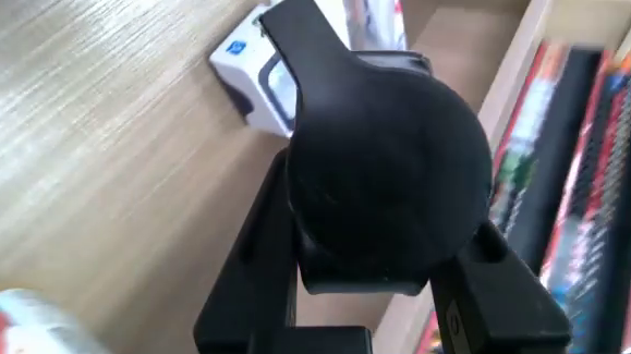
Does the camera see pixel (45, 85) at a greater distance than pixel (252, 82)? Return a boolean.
False
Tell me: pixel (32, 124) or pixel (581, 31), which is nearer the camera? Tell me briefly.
Should be pixel (32, 124).
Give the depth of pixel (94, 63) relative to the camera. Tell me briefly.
About 262 mm.
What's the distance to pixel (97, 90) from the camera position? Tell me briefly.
Somewhere near 270 mm.
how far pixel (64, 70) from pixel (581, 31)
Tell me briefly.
Around 967 mm.
